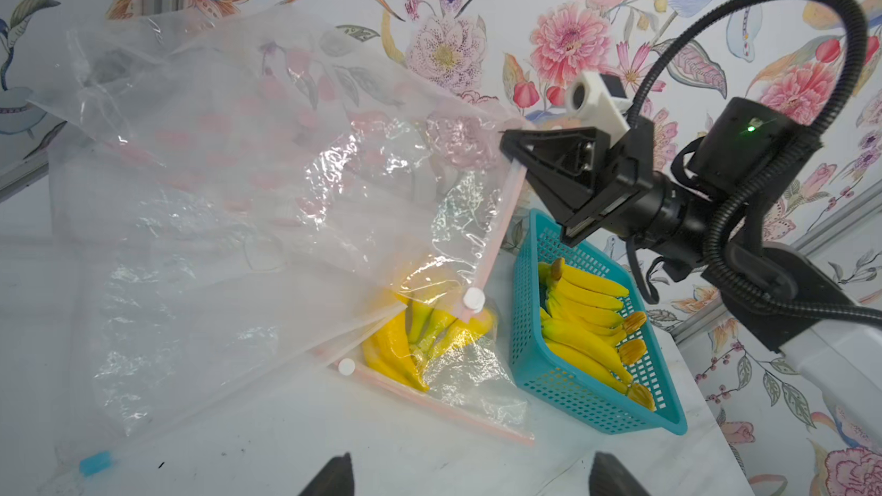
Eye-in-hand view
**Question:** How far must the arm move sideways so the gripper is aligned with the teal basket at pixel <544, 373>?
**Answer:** Estimate: 91 mm right.

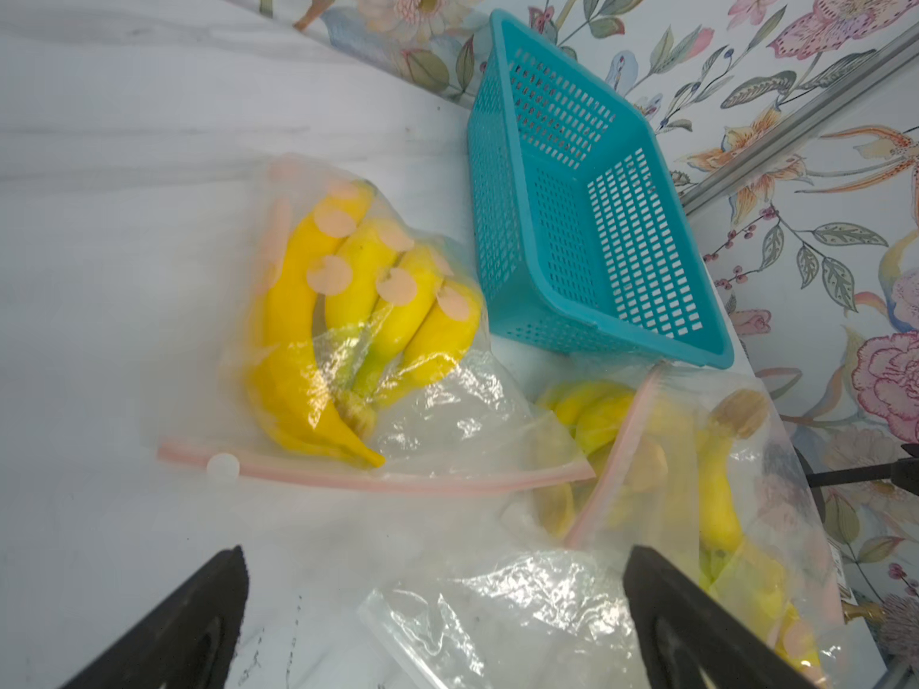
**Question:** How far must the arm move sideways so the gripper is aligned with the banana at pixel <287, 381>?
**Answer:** Estimate: 75 mm left.

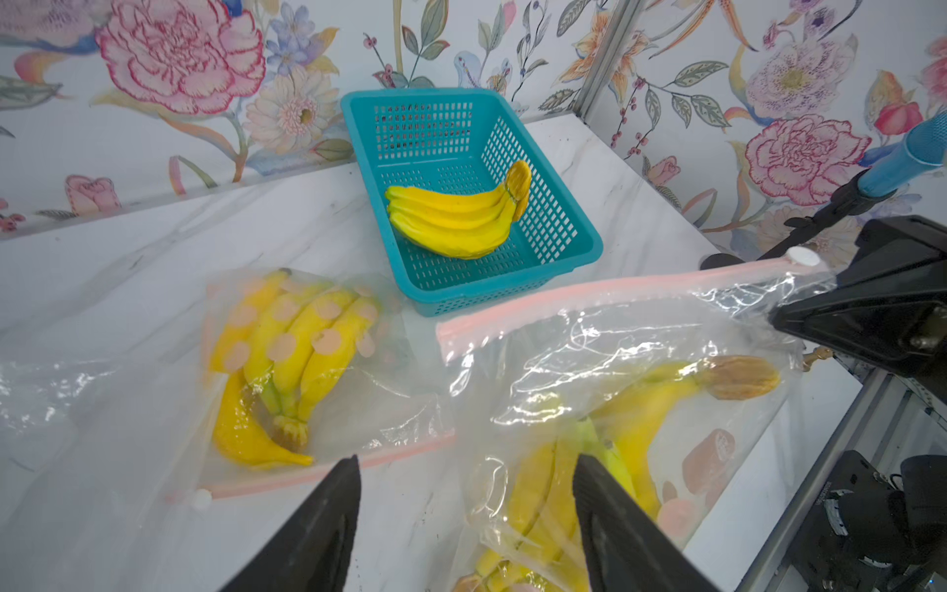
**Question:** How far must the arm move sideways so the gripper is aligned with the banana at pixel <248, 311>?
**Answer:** Estimate: 209 mm left.

